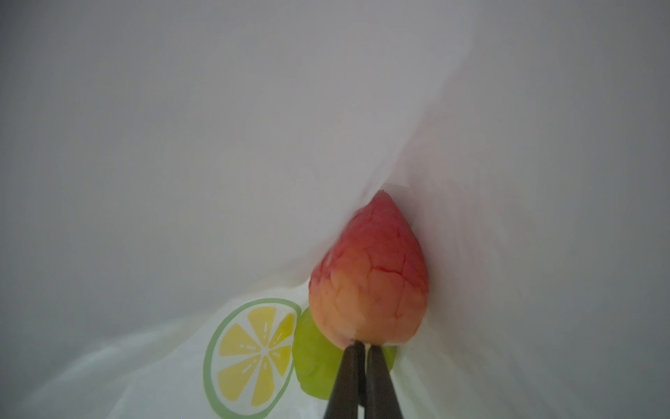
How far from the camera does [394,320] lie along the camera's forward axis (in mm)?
87

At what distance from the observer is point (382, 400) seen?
0.064 metres

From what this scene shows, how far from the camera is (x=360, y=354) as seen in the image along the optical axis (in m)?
0.080

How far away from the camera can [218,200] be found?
182 millimetres

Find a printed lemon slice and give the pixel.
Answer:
(253,355)

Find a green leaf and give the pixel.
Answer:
[311,362]
